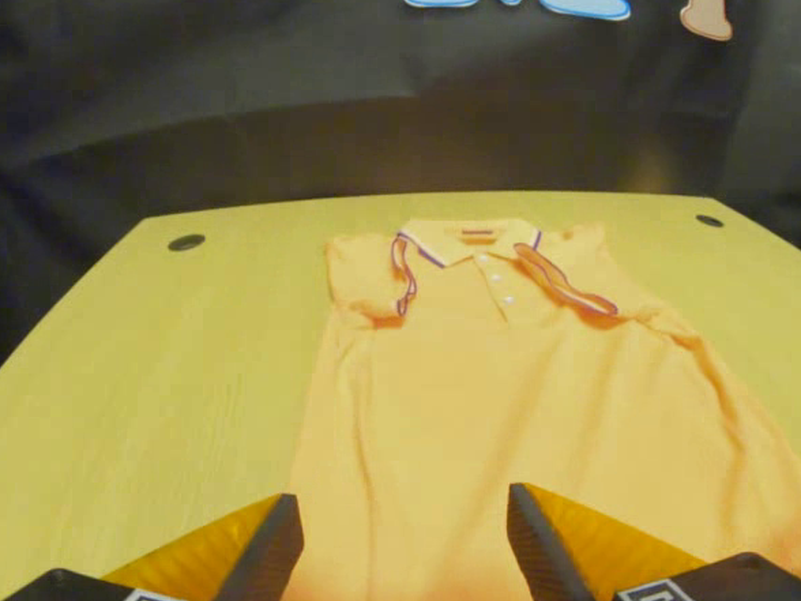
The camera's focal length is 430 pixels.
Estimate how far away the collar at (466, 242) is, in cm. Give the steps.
True size ≈ 15.8 cm
Opposite edges: (413, 243), (538, 241)
Apparent size = √((538 − 413)² + (243 − 241)²) = 125 px
Distance = focal length × true size ÷ apparent size = 430 × 15.8 ÷ 125 = 54.4 cm
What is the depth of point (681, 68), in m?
0.51
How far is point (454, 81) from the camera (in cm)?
59.6
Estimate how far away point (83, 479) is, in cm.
23.5
